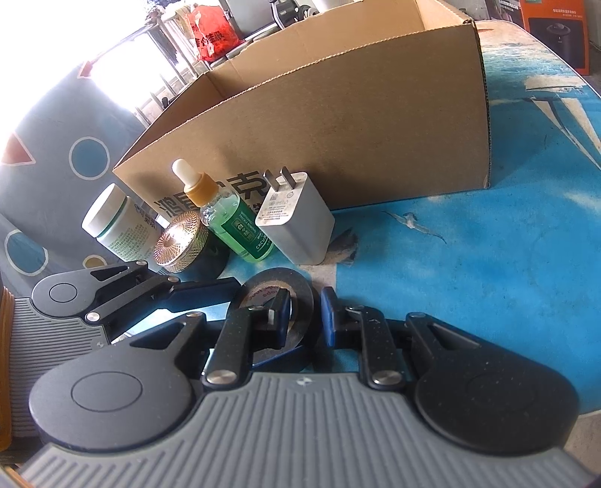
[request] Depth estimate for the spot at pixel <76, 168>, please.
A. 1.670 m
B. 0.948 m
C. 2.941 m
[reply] B
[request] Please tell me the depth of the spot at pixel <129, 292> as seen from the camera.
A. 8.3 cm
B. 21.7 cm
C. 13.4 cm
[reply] C
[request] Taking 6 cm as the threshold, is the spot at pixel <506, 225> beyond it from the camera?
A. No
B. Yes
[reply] B
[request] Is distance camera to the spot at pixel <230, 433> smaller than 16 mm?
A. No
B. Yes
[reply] A
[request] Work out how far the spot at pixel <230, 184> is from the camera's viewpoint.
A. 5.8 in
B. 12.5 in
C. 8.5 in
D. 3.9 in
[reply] C
